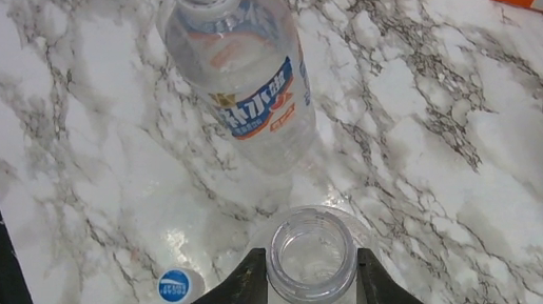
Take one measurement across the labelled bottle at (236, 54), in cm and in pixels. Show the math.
Physical span: about 6.3 cm
Edges: (194, 87), (291, 14)
Span in the image = sqrt((291 - 194)^2 + (87 - 14)^2) = 121 px
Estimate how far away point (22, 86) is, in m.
0.39
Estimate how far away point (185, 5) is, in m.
0.18
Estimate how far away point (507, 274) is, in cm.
32.6
